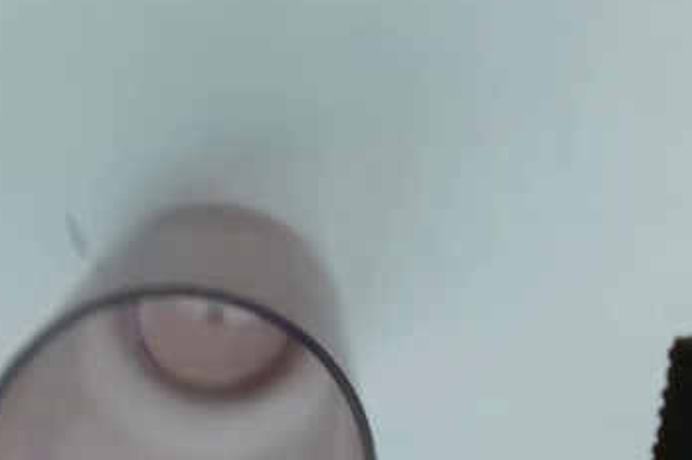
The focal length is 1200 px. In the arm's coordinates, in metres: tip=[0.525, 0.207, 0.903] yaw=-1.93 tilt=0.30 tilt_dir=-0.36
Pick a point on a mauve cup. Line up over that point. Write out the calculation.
Mauve cup: at (180, 417)
Spot straight below the gripper: (246, 140)
Offset right in the picture ≈ -0.017 m
Offset up in the picture ≈ -0.067 m
Picture right, in the arm's axes = (cos(yaw), sin(yaw)) = (cos(-1.93), sin(-1.93)) = (-0.352, -0.936)
Picture up, in the arm's axes = (-sin(yaw), cos(yaw)) = (0.936, -0.352)
Move = offset right × picture right + offset up × picture up = -0.017 × (-0.352, -0.936) + (-0.067) × (0.936, -0.352) = (-0.057, 0.039) m
Goal = tip + move = (0.525, 0.207) + (-0.057, 0.039) = (0.468, 0.246) m
Length of the move = √((-0.057)² + 0.039²) = 0.069 m
Lined up before moving (within 0.02 m)? 0.069 ≥ 0.02, so no
